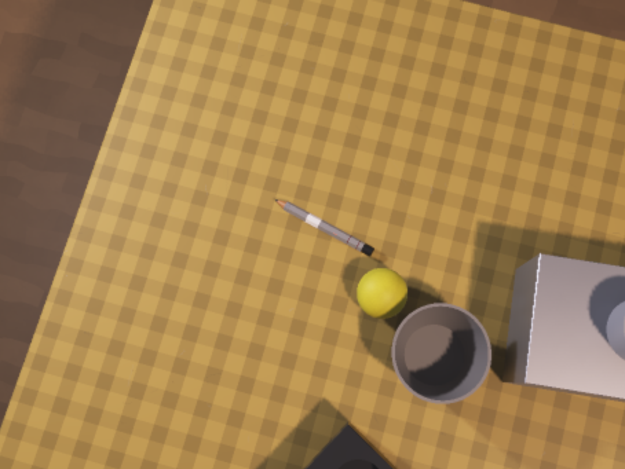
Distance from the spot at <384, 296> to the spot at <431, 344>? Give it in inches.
2.4 inches.
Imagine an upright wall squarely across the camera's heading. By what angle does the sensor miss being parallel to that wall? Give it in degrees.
78 degrees.
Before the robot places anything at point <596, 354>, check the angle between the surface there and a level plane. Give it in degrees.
0 degrees.
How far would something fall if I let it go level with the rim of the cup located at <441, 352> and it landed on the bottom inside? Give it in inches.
1.8 inches.
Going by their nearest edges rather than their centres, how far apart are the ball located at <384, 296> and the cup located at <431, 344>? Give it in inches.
0.5 inches.
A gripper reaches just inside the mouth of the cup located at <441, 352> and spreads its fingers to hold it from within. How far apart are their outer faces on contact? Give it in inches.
2.7 inches.
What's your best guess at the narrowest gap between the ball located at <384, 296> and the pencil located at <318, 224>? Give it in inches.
0.7 inches.
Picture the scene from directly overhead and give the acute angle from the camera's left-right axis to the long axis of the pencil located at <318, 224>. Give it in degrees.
30 degrees.
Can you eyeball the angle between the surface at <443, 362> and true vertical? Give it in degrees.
90 degrees.
